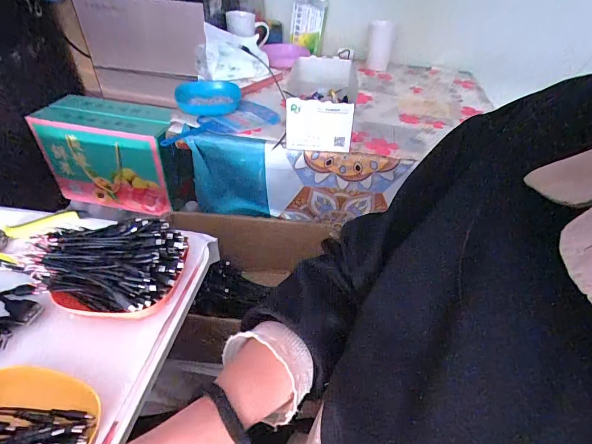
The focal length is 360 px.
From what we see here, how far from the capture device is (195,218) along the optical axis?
0.825m

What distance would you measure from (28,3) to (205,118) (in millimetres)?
488

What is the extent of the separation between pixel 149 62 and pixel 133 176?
27.9 cm

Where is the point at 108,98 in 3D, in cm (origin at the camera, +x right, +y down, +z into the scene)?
(-49.5, -32.6, 98.7)

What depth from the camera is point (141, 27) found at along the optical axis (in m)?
0.818

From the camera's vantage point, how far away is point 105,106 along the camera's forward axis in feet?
3.073

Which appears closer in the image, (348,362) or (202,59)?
(348,362)

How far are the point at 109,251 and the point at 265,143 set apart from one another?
369 mm

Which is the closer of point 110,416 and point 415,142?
point 110,416

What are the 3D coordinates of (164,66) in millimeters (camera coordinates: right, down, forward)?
(-319, -378, 910)

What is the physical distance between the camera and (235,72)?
85.9 centimetres

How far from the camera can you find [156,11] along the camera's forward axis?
77.0 centimetres

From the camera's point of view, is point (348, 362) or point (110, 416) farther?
point (110, 416)

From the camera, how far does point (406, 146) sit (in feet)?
2.311

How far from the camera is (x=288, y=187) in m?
0.761

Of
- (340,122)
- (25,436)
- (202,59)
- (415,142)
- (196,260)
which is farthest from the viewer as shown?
(202,59)

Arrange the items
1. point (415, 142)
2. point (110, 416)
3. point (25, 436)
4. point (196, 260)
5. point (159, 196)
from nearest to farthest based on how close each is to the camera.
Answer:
point (25, 436)
point (110, 416)
point (196, 260)
point (415, 142)
point (159, 196)

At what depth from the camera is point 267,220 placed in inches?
32.51

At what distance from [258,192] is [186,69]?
37.6 cm

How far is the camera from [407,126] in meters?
0.777

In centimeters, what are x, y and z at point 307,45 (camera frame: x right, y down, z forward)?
(3.6, -52.2, 108.9)

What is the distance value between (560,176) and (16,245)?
606 mm

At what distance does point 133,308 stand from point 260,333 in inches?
6.76
